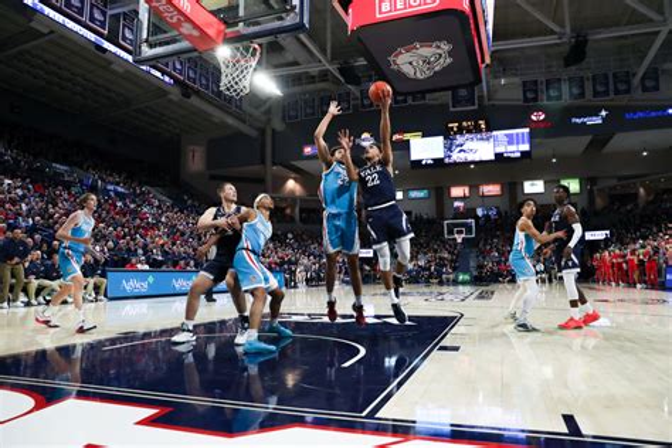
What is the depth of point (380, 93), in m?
4.914
